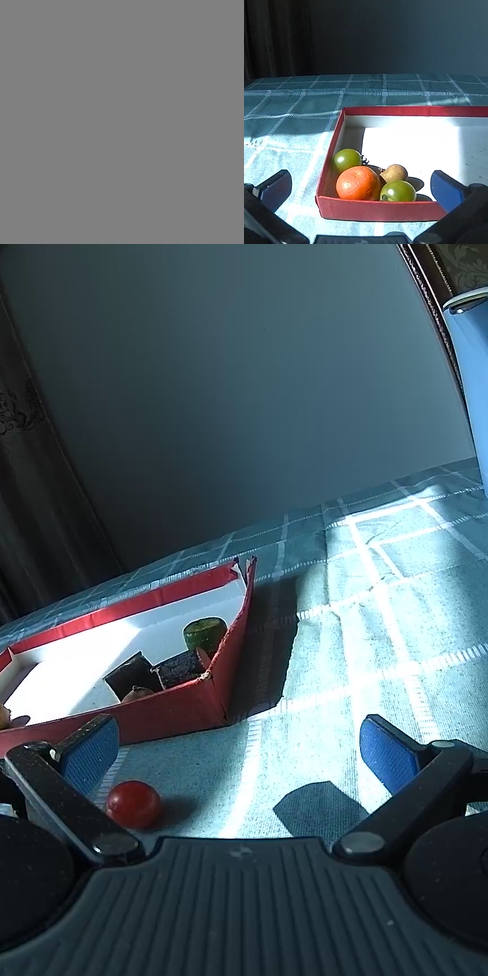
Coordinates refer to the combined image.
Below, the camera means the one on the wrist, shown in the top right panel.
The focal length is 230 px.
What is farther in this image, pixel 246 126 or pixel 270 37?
pixel 270 37

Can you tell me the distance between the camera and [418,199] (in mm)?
234

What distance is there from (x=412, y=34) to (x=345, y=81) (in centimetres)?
67.7

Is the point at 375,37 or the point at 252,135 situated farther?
the point at 375,37

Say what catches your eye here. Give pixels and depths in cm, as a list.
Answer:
- red box (380, 210): 19.9 cm
- small brown fruit (394, 173): 23.5 cm

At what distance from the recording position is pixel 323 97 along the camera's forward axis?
0.488 meters

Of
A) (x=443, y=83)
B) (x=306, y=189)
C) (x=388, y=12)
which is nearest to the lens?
(x=306, y=189)

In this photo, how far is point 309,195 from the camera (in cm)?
24.3

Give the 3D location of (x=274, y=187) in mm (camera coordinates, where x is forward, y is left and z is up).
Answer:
(115, 49, -36)

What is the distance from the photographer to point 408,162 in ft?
0.948

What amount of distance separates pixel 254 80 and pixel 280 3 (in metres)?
0.596

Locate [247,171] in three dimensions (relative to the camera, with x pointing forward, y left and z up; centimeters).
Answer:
(27.5, 15.7, -6.6)

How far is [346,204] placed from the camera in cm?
19.7

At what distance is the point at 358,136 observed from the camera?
1.123 ft

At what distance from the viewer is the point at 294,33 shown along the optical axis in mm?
1142

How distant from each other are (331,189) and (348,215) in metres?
0.039

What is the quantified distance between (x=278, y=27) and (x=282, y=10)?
89 millimetres

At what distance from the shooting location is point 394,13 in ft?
3.539
